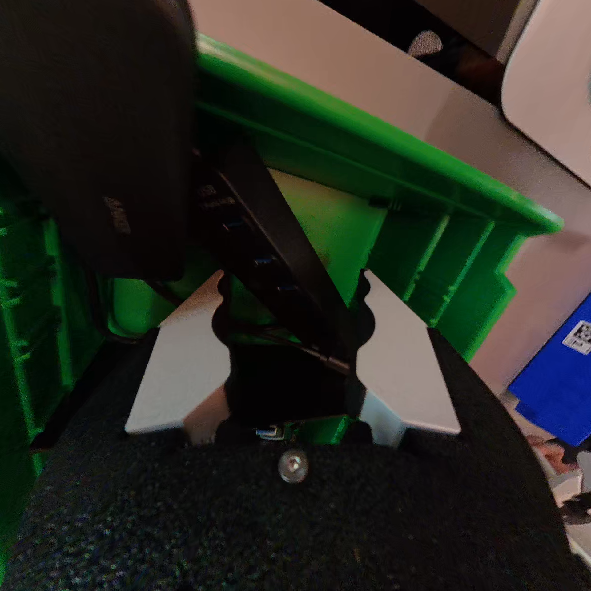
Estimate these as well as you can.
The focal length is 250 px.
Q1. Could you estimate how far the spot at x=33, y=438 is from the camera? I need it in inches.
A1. around 4.1 in

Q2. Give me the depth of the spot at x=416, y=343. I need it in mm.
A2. around 84 mm

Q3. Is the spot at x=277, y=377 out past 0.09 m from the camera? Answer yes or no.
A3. yes

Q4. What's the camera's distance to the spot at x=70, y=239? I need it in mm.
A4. around 90 mm

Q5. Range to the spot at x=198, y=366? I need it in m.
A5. around 0.076 m

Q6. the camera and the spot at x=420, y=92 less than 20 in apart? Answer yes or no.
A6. yes

